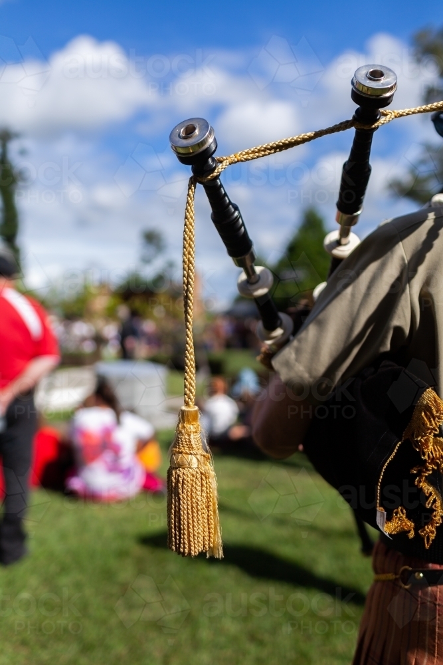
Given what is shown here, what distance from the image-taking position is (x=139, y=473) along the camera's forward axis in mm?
5324

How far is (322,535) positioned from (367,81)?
3.77 metres

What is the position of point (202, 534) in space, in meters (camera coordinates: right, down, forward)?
(-0.04, 0.42, 1.21)

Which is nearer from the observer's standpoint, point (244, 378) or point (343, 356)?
point (343, 356)

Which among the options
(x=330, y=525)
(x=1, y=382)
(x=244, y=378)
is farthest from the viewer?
(x=244, y=378)

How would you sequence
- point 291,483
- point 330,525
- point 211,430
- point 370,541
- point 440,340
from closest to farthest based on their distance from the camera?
point 440,340, point 370,541, point 330,525, point 291,483, point 211,430

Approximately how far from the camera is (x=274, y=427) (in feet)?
4.62

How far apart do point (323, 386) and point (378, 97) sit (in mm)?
581

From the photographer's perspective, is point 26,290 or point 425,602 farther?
point 26,290

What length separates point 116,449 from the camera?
5191mm

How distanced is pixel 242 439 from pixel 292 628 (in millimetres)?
4388

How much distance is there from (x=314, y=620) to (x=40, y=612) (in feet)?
4.86

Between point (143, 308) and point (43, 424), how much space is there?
39.9 feet

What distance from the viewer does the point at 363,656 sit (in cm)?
139

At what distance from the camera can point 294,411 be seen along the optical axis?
4.45 feet

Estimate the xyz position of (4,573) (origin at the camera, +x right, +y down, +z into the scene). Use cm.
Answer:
(-133, 147, 358)

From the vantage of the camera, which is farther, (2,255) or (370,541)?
(2,255)

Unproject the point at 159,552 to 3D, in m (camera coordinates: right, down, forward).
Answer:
(-0.42, 1.50, 4.00)

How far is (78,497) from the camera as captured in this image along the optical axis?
17.1 ft

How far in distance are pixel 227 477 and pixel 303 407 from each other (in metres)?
4.90

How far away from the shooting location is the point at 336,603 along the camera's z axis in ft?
10.9

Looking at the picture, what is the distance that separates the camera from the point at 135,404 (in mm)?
8664

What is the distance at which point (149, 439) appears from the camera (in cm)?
580
